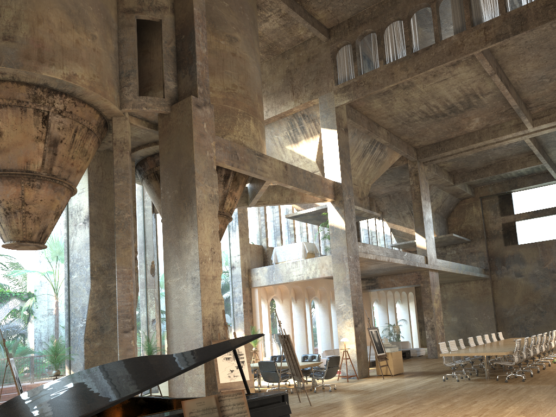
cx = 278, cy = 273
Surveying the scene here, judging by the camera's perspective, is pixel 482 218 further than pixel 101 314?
Yes

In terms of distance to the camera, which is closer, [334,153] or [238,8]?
[238,8]

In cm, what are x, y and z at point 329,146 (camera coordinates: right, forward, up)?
(171, 1571, 415)

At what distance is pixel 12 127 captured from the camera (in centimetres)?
868

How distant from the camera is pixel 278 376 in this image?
12.1 meters

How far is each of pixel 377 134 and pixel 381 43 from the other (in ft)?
13.4

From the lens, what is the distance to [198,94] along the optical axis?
9830mm

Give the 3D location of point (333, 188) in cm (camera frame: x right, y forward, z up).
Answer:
(178, 1544, 275)

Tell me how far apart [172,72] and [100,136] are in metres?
2.07

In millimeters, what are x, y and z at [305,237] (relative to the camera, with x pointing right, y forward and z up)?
(1259, 21482, 1597)

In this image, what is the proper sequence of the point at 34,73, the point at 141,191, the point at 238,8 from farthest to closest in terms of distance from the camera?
1. the point at 141,191
2. the point at 238,8
3. the point at 34,73

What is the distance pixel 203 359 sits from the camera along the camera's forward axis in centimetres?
246

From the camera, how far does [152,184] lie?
1270cm

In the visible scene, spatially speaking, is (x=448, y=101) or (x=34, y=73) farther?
(x=448, y=101)

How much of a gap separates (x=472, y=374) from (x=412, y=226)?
15.3 meters

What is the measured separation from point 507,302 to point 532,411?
2153 centimetres

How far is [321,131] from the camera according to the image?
15954mm

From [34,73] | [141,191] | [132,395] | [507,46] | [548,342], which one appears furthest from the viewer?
[141,191]

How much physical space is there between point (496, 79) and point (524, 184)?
14.5 meters

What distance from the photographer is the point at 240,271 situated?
17.9 metres

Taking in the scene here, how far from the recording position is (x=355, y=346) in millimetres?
14740

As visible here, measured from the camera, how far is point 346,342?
14.9 m

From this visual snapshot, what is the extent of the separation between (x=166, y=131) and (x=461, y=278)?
824 inches
